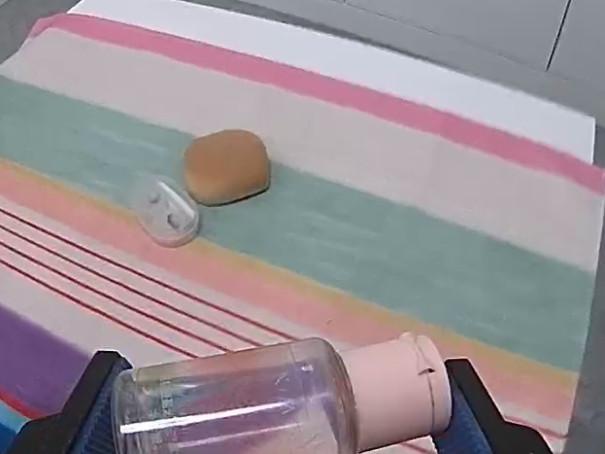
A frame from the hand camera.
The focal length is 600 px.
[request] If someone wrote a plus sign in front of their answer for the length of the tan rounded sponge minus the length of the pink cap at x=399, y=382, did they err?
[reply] no
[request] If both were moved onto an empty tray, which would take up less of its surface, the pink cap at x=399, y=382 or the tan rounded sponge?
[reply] the pink cap
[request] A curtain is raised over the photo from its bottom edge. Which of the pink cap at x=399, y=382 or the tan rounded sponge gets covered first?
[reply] the pink cap
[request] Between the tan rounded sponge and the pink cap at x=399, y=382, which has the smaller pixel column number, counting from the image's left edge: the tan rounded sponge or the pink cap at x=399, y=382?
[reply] the tan rounded sponge
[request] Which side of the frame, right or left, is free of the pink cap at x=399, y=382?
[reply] left
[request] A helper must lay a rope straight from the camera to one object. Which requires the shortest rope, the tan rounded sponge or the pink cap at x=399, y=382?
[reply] the pink cap
